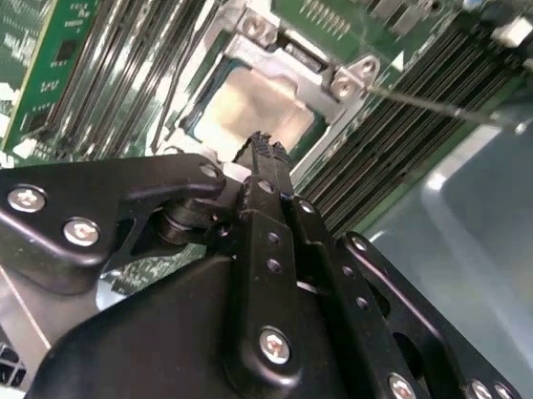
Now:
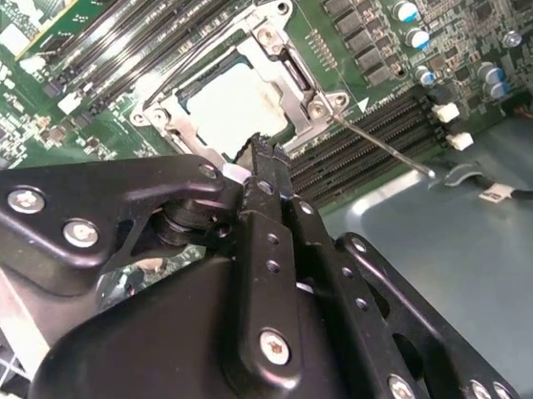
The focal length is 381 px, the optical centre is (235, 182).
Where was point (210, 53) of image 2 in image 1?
[200, 69]
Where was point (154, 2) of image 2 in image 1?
[119, 37]
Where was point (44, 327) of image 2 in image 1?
on the gripper
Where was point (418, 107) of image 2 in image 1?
[472, 40]
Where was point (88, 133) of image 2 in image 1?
hidden
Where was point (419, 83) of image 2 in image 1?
[464, 10]
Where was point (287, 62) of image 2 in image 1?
[288, 47]
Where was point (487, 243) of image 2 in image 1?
out of view
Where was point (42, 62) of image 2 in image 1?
[33, 143]
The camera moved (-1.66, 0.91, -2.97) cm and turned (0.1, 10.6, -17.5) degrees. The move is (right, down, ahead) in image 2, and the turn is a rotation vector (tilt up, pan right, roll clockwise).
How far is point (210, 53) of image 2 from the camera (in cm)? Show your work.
Same point in image 1: (200, 69)
Lens distortion: small
With the camera's turn undone = (200, 69) rotated by (-0.1, -10.6, 17.5) degrees = (165, 50)
Parallax in x = 165 - 210 = -45 px
Pixels from centre = 165 - 235 = -70 px
Depth = (focal length * move right - pixels from centre * move ahead) / parallax = (381 * (-1.66) - (-70) * (-2.97)) / (-45) = (-632.46 - 207.9) / (-45) = -840.36 / (-45) = 18.7 cm
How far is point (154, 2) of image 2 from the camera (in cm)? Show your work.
Same point in image 1: (119, 37)
Lens distortion: small
With the camera's turn undone = (119, 37) rotated by (-0.1, -10.6, 17.5) degrees = (92, -13)
Parallax in x = 92 - 154 = -62 px
Pixels from centre = 92 - 235 = -143 px
Depth = (focal length * move right - pixels from centre * move ahead) / parallax = (381 * (-1.66) - (-143) * (-2.97)) / (-62) = (-632.46 - 424.71) / (-62) = -1057.17 / (-62) = 17.1 cm
